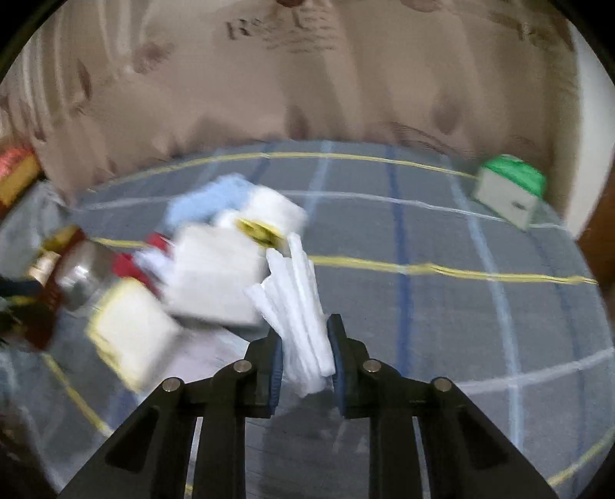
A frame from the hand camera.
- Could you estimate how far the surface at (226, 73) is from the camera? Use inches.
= 11.9
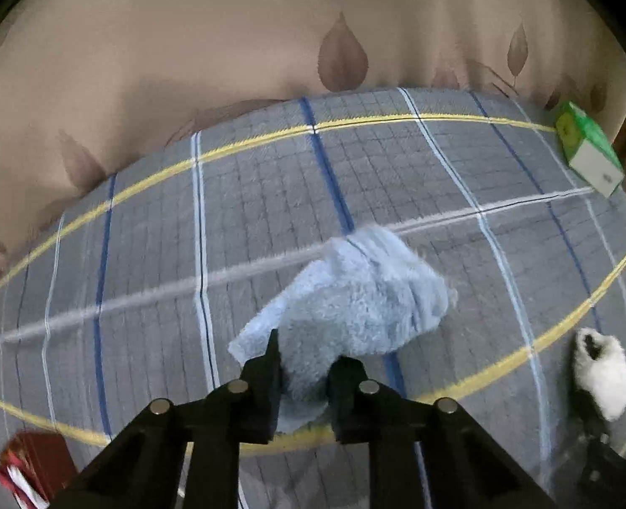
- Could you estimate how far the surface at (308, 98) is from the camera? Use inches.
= 8.4
